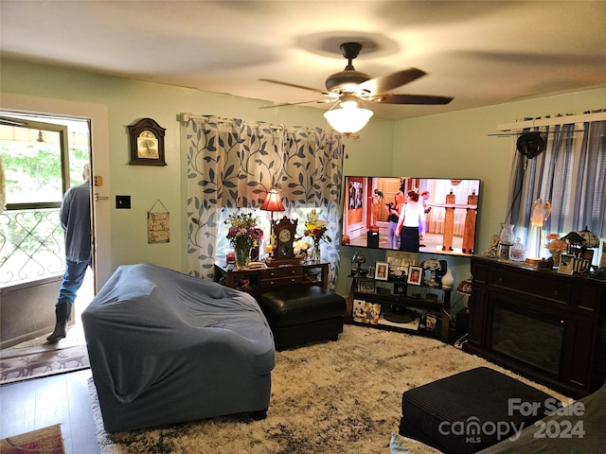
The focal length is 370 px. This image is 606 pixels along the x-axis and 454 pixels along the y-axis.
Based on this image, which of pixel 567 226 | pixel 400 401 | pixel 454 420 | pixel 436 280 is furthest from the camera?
pixel 436 280

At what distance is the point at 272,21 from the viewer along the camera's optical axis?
1875 millimetres

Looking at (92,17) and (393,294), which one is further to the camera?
(393,294)

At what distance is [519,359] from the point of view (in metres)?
3.04

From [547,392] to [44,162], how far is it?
4.86 meters

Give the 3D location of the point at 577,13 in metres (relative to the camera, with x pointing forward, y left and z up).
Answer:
(1.70, -1.26, 0.98)

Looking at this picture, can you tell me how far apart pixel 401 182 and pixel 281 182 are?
126 centimetres

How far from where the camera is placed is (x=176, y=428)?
2.22 meters

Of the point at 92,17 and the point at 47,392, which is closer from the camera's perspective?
the point at 92,17

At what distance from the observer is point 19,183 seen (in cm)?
355

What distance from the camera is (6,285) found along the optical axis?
10.7 ft

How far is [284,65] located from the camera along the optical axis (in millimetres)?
2615

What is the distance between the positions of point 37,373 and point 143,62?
248 centimetres

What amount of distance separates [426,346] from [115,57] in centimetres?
346

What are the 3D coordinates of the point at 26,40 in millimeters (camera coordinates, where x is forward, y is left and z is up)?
(2256, 1685, 1138)

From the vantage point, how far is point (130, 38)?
7.13 ft

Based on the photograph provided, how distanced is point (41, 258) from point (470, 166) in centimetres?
451

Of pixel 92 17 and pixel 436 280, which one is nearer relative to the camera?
pixel 92 17

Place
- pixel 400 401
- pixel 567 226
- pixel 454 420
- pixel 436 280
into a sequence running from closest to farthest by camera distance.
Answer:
pixel 454 420
pixel 400 401
pixel 567 226
pixel 436 280

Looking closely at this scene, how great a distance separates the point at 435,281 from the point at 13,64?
13.2 feet

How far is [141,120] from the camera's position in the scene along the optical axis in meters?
3.19

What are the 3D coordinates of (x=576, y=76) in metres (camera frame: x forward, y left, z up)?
(2.68, -1.97, 1.09)

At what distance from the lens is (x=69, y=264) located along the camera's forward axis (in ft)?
11.3
